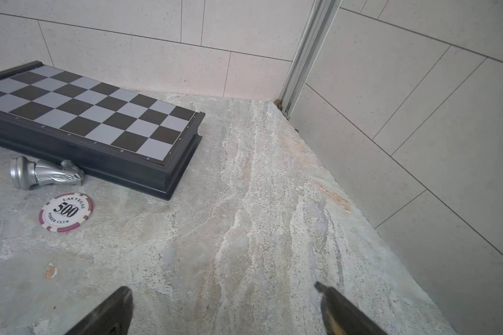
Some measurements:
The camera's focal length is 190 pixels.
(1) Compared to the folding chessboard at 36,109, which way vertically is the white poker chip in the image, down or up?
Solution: down
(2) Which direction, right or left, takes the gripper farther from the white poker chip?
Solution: right
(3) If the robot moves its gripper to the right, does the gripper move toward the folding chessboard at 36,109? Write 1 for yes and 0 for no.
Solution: 0
